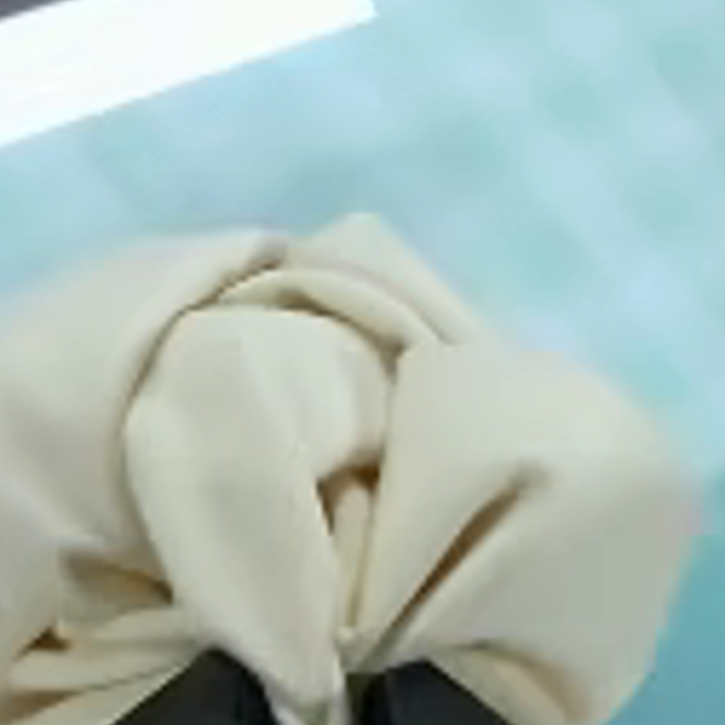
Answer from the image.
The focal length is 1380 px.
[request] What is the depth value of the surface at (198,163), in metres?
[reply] 0.643
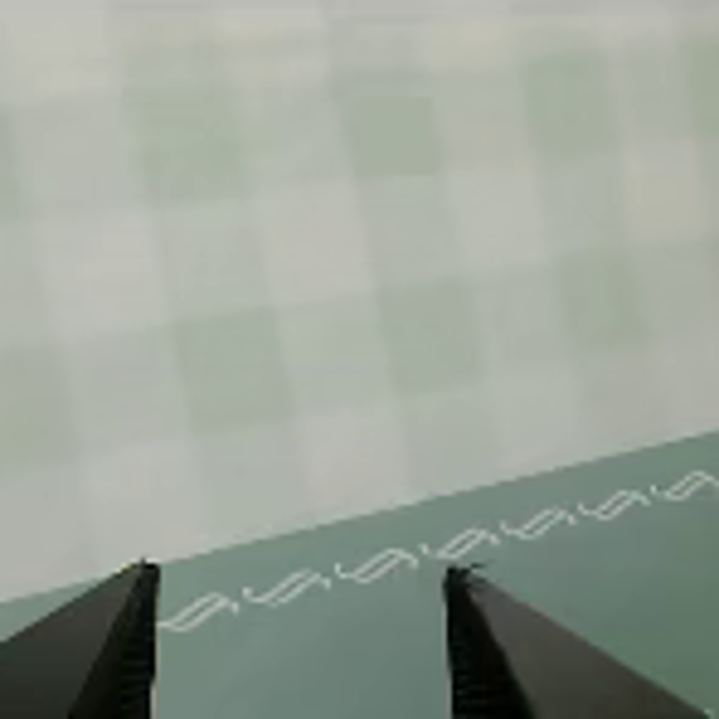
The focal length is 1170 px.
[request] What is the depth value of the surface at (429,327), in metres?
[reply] 0.432
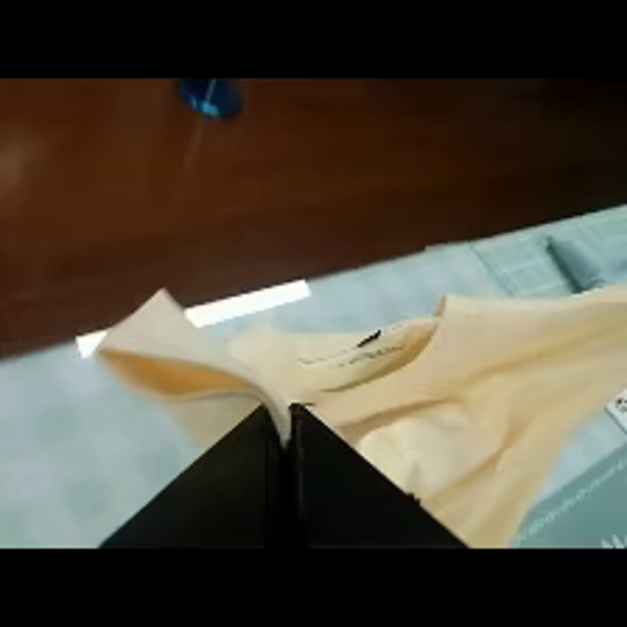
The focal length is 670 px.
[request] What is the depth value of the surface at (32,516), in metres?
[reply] 0.585
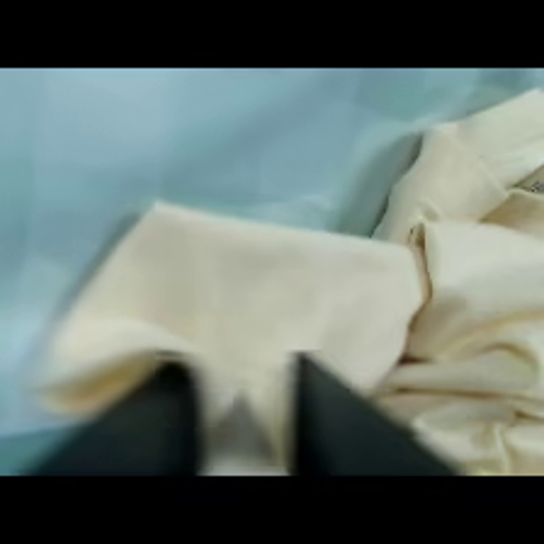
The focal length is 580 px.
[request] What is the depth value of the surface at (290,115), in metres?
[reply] 0.204
